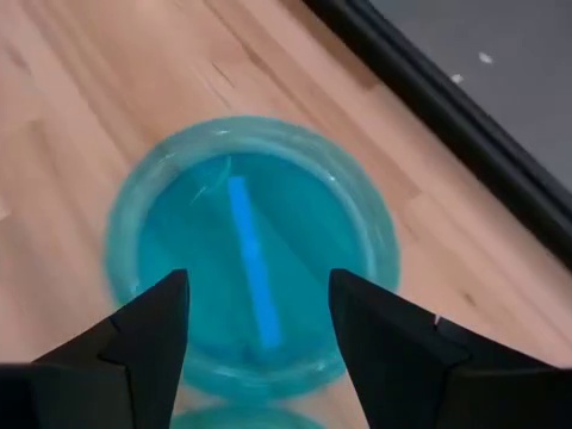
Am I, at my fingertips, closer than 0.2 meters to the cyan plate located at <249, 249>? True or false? true
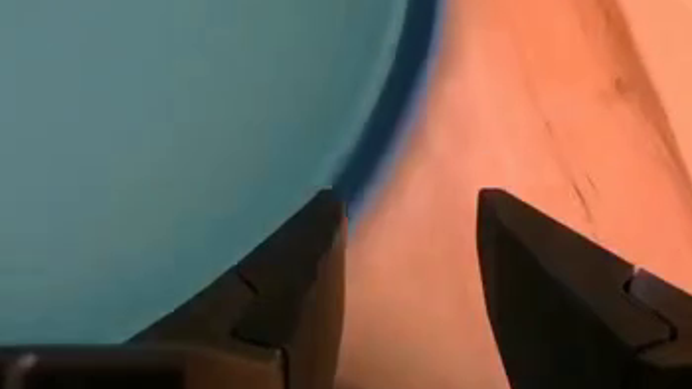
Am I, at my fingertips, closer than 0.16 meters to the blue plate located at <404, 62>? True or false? true
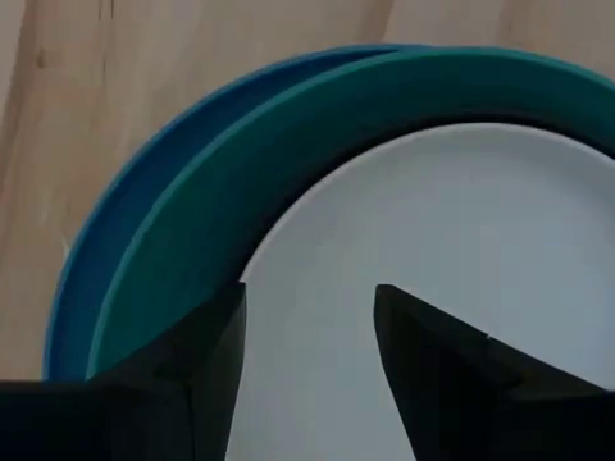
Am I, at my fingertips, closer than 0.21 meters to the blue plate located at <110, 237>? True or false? true
